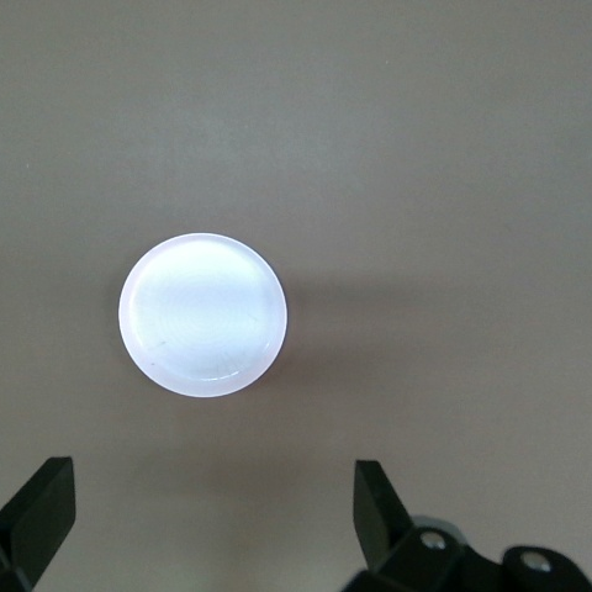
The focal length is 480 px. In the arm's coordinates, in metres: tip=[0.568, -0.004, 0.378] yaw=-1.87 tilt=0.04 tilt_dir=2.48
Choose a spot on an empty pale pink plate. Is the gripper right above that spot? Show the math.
Empty pale pink plate: pixel (201, 315)
Where the gripper would land: (242, 299)
Gap right in the image ≈ -0.047 m
Gap up in the image ≈ -0.018 m
Image right, in the arm's axes = (cos(yaw), sin(yaw)) = (cos(-1.87), sin(-1.87)) = (-0.295, -0.956)
Image up, in the arm's axes = (-sin(yaw), cos(yaw)) = (0.956, -0.295)
Move = gap right × image right + gap up × image up = -0.047 × (-0.295, -0.956) + (-0.018) × (0.956, -0.295) = (-0.003, 0.050) m
Goal = tip + move = (0.568, -0.004) + (-0.003, 0.050) = (0.565, 0.046) m
Length of the move = √((-0.003)² + 0.050²) = 0.050 m
Lined up (within 0.02 m)? 0.050 ≥ 0.02, so no
